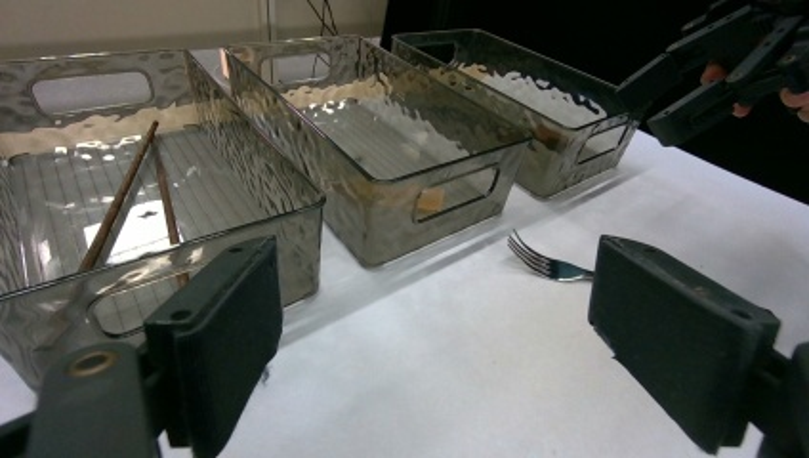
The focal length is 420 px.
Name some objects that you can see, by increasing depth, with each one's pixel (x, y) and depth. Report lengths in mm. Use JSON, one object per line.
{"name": "brown wooden chopstick", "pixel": [96, 247], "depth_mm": 262}
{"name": "silver fork", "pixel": [548, 268], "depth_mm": 321}
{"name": "gray transparent plastic basket", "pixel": [208, 184], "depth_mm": 345}
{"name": "gray transparent plastic basket", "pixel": [403, 163], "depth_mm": 414}
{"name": "gray transparent plastic basket", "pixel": [577, 121], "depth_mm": 497}

